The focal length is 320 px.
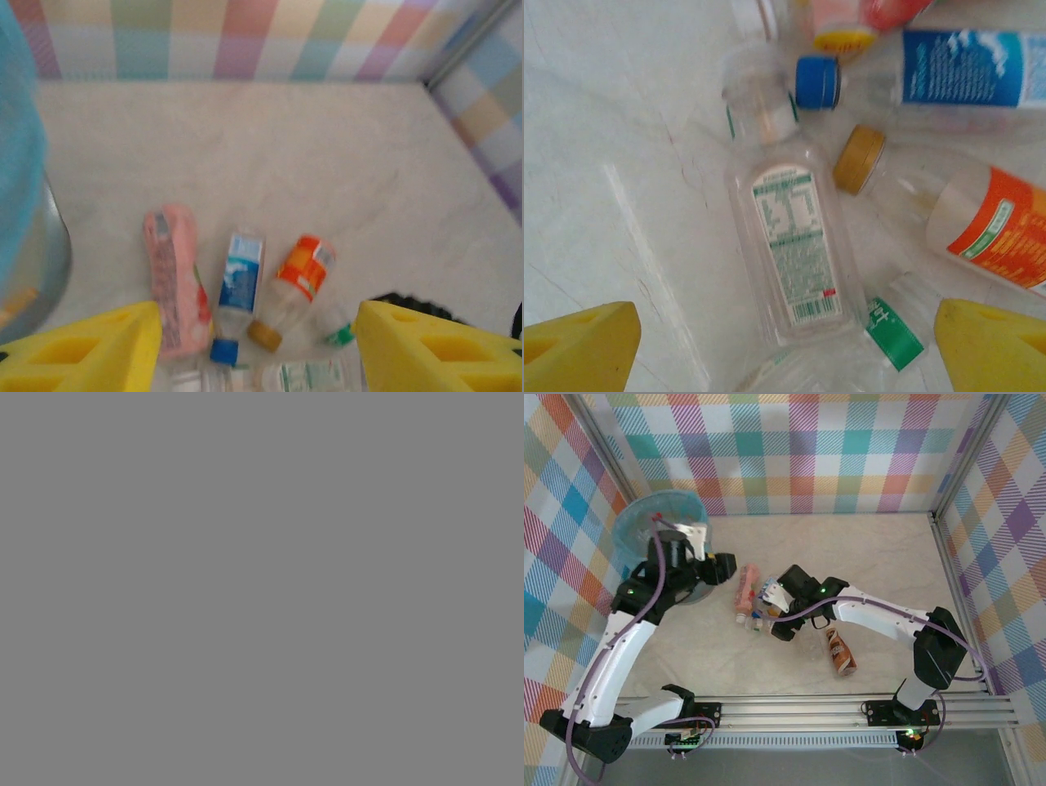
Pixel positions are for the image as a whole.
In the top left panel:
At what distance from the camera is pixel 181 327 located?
324mm

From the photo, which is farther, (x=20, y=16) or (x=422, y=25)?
(x=422, y=25)

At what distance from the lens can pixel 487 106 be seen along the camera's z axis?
0.75 m

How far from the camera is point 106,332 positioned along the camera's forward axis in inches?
2.78

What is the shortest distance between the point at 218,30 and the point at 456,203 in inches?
22.06

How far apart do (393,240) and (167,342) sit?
398mm

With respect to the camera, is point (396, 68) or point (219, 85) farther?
point (396, 68)

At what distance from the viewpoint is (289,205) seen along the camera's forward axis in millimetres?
516

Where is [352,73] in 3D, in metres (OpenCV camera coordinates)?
(0.228, -0.293, 0.752)

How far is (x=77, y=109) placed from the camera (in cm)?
49.2

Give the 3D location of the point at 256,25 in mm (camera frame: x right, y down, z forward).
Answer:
(0, -304, 565)

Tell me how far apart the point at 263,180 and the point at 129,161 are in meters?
0.21

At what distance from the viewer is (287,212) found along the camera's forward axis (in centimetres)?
50.8

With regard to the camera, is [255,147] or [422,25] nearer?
[255,147]

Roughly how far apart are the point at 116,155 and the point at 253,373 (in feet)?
1.14

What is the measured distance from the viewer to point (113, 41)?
0.51 m

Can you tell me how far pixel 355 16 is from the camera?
612mm
